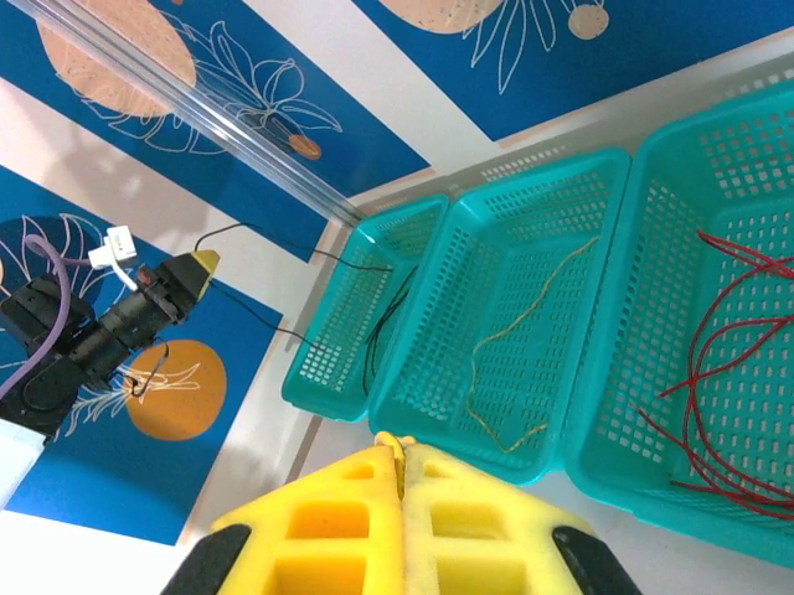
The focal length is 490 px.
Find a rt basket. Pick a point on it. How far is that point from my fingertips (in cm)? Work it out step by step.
Where the fingertips would meet: pixel (401, 471), depth ≈ 9.4 cm
Rt basket: pixel (331, 372), depth ≈ 84.0 cm
Forward = object depth − fingertip depth = 84.0 − 9.4 = 74.6 cm
Right of the fingertips ≈ -10.9 cm
Down from the fingertips ≈ 9.5 cm
Straight-line distance = √(forward² + right² + down²) = √(74.6² + (-10.9)² + 9.5²) = 76.0 cm
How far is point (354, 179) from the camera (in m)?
0.861
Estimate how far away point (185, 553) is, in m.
0.782
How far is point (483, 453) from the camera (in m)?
0.505
